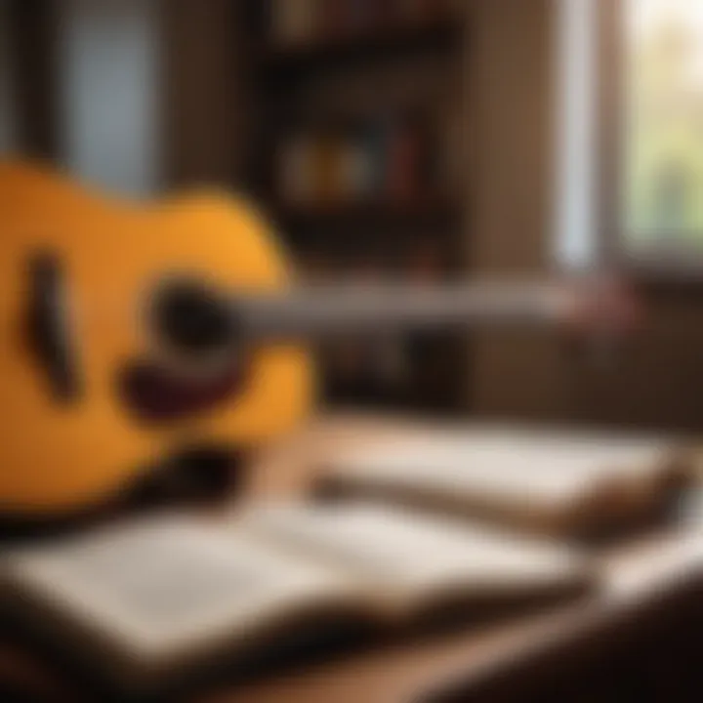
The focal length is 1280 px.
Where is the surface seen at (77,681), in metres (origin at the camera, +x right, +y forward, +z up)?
(-0.11, 0.51, -0.13)

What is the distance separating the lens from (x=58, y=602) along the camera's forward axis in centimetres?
54

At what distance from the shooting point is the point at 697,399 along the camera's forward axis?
2.04 meters

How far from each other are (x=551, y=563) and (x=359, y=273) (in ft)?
5.92

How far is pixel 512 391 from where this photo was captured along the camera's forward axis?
2.22 metres

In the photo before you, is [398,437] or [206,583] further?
[398,437]

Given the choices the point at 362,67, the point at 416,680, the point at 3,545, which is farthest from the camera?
the point at 362,67

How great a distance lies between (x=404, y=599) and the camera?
56 centimetres

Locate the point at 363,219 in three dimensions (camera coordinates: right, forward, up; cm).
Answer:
(2, 255, 26)

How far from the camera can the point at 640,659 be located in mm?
346

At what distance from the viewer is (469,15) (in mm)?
2262

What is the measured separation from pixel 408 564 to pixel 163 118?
194 cm

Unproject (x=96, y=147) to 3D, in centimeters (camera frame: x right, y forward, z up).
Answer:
(-45, 225, 36)

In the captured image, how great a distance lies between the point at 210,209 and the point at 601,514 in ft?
1.43

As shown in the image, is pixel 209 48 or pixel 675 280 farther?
pixel 209 48

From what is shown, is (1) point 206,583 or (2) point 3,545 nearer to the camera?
(1) point 206,583

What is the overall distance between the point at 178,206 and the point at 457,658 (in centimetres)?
57

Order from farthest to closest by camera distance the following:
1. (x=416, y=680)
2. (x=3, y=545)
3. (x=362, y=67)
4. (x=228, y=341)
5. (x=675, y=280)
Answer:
(x=362, y=67) > (x=675, y=280) > (x=228, y=341) > (x=3, y=545) > (x=416, y=680)

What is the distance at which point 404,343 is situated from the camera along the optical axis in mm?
2312

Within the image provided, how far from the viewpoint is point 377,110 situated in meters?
2.49

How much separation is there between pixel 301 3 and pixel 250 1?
0.47 feet

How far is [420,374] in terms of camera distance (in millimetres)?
2371

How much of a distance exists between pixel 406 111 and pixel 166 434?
1.61 meters
